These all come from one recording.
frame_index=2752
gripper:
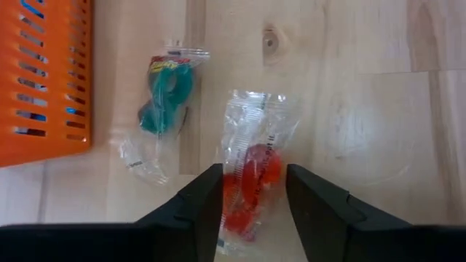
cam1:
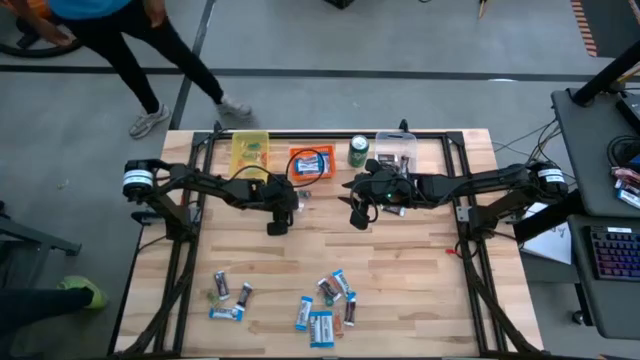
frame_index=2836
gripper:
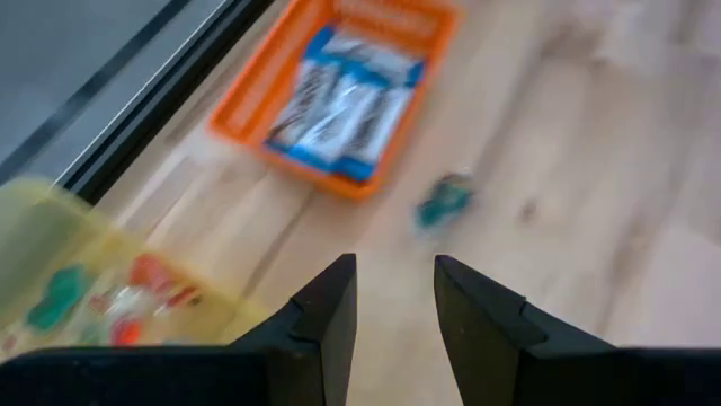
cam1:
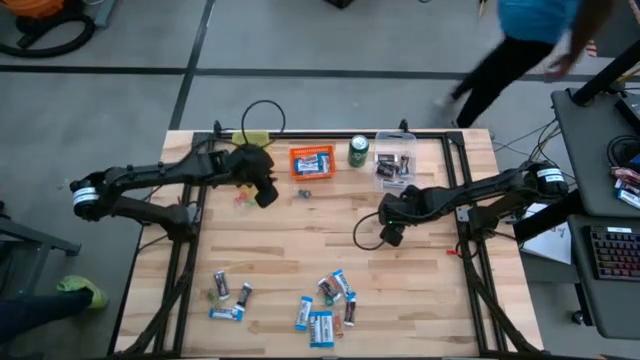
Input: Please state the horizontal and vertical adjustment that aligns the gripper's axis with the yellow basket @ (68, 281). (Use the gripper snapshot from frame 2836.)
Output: 21.1 centimeters to the left, then 7.6 centimeters down
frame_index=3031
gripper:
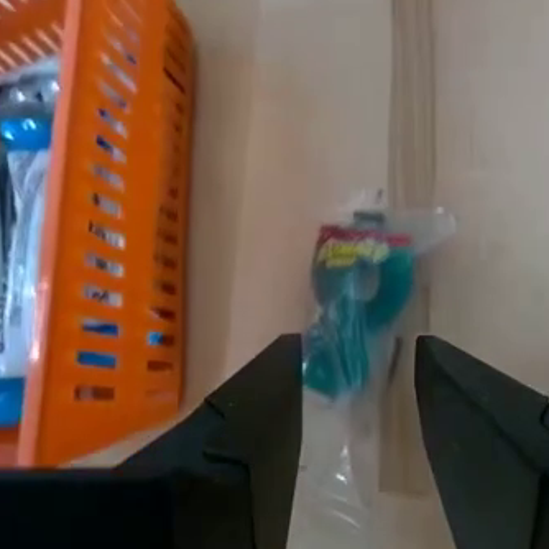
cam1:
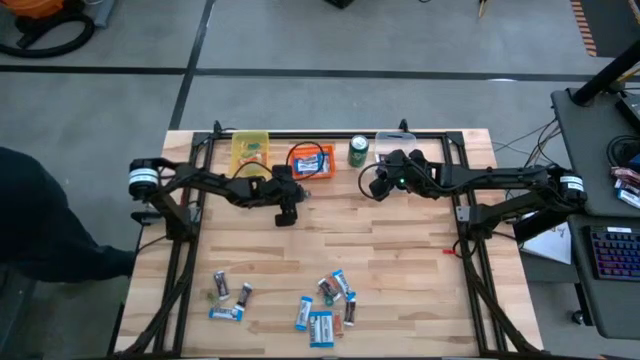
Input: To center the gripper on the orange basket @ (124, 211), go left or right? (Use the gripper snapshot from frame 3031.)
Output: left
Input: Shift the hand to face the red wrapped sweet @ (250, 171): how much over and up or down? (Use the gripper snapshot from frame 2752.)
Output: 0.3 centimeters to the left, then 0.3 centimeters up
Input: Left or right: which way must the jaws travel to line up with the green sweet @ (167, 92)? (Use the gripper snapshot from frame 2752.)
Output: left
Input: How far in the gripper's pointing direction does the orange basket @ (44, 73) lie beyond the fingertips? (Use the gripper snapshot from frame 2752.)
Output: 1.4 centimeters
